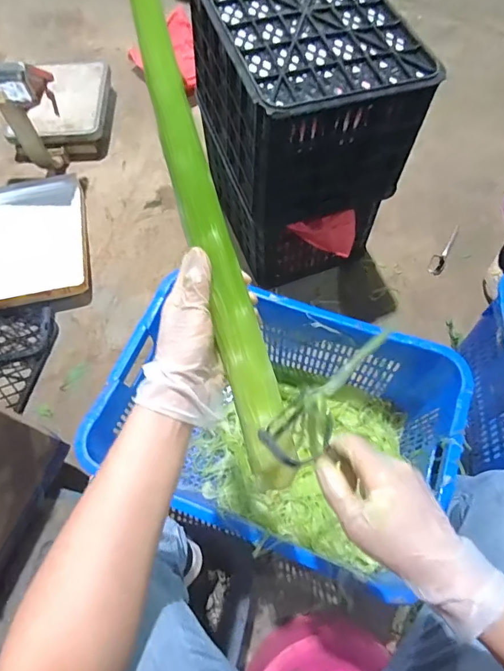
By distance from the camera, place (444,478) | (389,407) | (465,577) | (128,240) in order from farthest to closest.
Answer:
(128,240)
(389,407)
(444,478)
(465,577)

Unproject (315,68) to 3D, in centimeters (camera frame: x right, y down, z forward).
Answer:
(10.4, -43.7, 70.3)

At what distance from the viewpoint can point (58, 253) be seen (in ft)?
3.75

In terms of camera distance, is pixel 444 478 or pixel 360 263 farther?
pixel 360 263

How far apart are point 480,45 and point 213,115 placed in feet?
3.17

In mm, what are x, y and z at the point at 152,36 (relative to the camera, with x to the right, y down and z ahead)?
(-75, -226, 327)

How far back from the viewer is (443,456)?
0.70 meters

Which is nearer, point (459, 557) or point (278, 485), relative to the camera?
point (459, 557)

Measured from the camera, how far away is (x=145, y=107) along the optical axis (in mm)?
1545

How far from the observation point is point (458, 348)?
1.01m

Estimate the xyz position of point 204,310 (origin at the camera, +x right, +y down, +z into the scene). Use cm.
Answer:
(-3.9, -2.1, 35.4)

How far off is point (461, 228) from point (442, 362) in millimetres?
622

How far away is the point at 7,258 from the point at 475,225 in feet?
4.24

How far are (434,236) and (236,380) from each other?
1009mm

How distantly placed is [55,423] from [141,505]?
789mm

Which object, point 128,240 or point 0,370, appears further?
point 128,240

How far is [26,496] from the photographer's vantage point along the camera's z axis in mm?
724

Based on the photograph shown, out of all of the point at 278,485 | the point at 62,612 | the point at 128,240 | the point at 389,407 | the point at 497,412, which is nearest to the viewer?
the point at 62,612

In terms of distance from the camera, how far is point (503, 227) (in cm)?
120.5

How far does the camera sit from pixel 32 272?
1.12 m

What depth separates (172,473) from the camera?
0.35 m

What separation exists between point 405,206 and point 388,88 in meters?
0.55

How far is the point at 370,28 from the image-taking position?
29.47 inches
